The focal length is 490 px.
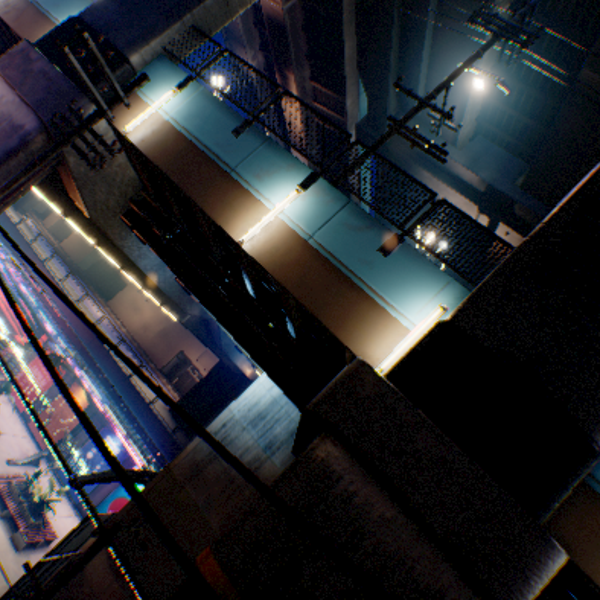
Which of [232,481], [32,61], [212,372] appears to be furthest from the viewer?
[212,372]

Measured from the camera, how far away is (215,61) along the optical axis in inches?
515

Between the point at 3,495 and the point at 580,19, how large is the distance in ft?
108

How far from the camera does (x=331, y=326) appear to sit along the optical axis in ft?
33.6

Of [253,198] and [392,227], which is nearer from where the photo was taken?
[253,198]

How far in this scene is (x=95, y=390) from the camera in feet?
81.9

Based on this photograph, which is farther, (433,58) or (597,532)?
(433,58)

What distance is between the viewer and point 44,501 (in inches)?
946

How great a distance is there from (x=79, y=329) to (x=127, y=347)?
47.4ft

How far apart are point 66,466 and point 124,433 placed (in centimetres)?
708

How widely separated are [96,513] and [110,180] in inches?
437

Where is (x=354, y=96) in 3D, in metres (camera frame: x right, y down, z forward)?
(3.62, -14.15, 33.30)

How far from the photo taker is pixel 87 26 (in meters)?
13.5

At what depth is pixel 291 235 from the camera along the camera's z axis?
11088mm

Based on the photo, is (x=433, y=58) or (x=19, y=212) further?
(x=19, y=212)

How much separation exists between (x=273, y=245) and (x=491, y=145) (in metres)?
21.2

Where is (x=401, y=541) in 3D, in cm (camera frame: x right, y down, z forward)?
(153, 375, 815)

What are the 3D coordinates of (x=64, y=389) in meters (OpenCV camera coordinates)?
(-1.26, 0.47, 2.52)

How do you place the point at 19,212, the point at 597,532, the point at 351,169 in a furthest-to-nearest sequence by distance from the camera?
the point at 19,212 → the point at 351,169 → the point at 597,532

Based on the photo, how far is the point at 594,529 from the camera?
8.63m

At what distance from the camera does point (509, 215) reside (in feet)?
90.1

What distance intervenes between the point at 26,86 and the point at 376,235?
420 inches

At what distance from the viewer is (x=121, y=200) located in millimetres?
15452
